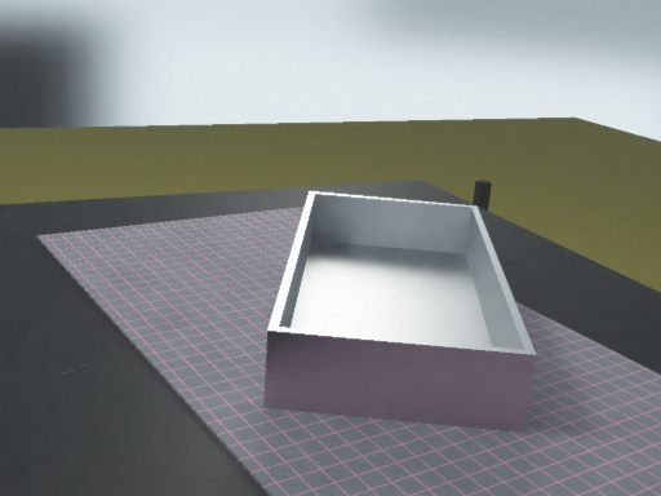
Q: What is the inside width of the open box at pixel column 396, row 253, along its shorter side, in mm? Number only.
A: 140
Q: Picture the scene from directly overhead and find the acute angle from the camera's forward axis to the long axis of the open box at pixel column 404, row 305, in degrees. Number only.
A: 2
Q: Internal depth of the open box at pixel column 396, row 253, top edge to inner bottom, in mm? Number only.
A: 44
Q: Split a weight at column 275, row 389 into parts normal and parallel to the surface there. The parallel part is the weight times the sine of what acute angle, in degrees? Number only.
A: 90
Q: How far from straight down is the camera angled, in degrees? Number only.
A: 71
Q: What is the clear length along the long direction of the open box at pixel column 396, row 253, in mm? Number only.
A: 290
